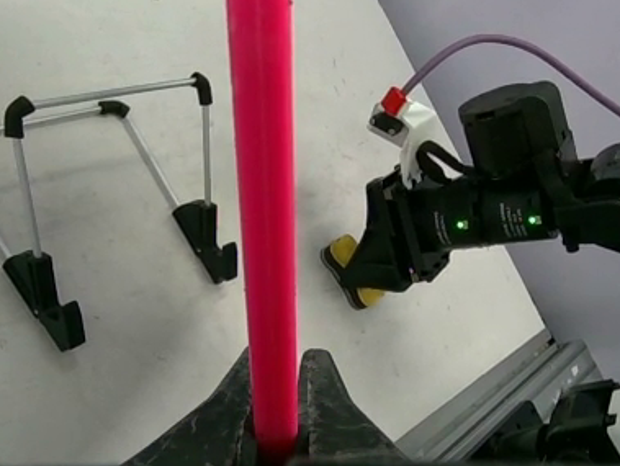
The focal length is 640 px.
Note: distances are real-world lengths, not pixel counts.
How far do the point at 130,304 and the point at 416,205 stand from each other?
0.24 m

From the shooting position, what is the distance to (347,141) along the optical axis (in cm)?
73.8

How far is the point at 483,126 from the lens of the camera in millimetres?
477

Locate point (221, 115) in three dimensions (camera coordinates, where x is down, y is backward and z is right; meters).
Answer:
(-0.111, -0.625, -0.084)

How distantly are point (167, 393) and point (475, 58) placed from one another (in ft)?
2.13

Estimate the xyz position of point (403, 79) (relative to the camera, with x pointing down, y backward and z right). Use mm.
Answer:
(-204, -879, 125)

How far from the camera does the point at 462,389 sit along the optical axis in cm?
68.5

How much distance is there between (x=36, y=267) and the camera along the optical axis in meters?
0.41

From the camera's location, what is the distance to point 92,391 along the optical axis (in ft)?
1.41

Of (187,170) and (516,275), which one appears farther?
(516,275)

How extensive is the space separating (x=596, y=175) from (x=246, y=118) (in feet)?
1.47

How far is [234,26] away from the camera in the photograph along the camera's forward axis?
6.5 centimetres

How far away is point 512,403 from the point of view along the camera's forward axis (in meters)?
0.73

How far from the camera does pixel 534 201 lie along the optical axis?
1.607 feet

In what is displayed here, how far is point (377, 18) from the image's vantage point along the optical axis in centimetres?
90.1

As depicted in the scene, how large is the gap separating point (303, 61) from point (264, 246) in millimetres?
700

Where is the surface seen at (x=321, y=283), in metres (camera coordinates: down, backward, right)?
(0.049, -0.619, 0.011)

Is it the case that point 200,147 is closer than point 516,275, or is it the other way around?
point 200,147

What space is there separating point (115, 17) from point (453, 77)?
500mm

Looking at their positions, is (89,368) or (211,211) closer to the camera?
(89,368)

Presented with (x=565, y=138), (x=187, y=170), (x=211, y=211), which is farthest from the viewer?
(x=187, y=170)

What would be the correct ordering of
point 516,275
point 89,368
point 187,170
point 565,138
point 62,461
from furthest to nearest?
point 516,275 > point 187,170 > point 565,138 > point 89,368 > point 62,461

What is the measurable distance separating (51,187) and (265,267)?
1.453 feet
